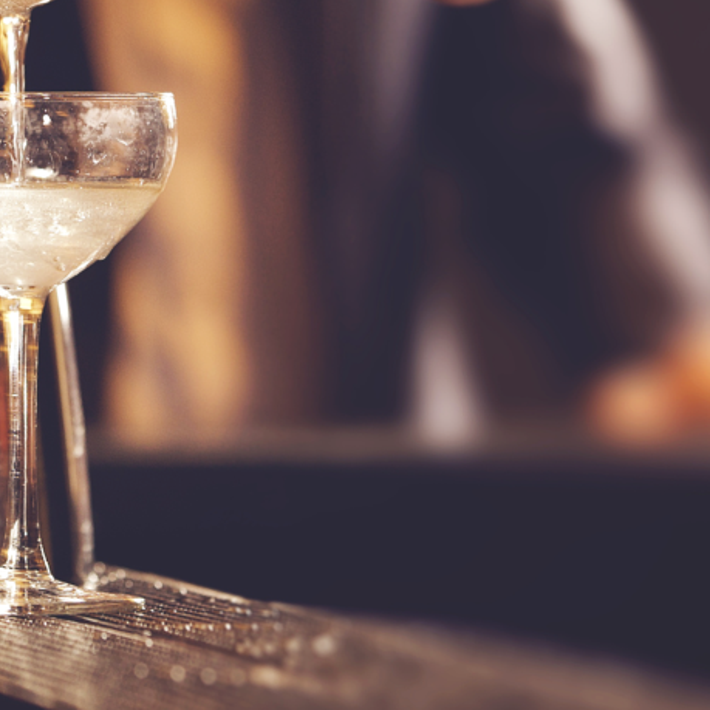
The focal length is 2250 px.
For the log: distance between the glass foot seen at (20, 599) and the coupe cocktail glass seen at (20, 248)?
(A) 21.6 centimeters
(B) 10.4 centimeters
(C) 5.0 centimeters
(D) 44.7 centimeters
B

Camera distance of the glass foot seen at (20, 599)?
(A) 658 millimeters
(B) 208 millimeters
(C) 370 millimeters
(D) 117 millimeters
A

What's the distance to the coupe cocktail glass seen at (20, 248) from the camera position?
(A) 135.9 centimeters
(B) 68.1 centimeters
B

